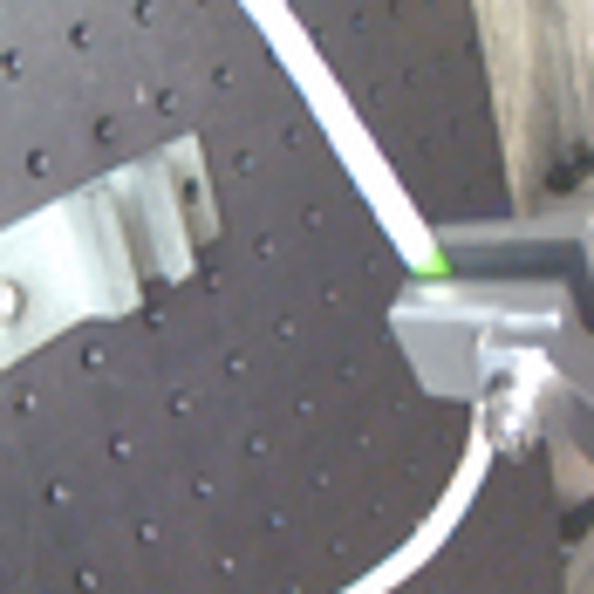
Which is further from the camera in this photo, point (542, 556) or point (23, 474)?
point (542, 556)

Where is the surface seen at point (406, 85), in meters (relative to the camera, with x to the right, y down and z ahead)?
(0.049, -0.070, 0.311)

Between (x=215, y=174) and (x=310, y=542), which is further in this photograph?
(x=310, y=542)

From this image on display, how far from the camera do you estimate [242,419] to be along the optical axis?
25.6 cm

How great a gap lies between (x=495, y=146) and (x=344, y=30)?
0.11 m

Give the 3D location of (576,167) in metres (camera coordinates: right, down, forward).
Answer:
(0.255, -0.088, 0.616)

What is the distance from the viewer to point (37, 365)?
0.21 m

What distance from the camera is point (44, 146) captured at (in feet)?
0.68

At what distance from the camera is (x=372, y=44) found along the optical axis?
297mm

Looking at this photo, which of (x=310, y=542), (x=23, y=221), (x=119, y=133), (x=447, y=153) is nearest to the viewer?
(x=23, y=221)

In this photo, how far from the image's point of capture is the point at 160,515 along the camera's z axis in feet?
0.77

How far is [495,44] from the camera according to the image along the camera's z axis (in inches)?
22.53

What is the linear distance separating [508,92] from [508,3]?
0.06 meters

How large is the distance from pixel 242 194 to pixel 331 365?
6.4 centimetres

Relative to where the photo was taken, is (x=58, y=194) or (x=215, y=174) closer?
(x=58, y=194)

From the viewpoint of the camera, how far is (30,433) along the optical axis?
20.6 cm

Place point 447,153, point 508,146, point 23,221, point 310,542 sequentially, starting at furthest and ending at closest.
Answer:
point 508,146 > point 447,153 > point 310,542 > point 23,221

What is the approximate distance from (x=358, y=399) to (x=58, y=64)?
0.508 feet

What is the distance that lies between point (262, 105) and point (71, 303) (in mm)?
92

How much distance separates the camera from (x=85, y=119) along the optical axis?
0.711 feet

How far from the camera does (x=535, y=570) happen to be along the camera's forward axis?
38.6 centimetres

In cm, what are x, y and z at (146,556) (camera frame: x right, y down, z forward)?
(-5.0, 6.5, 23.1)

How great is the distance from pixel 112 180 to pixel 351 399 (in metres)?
0.12
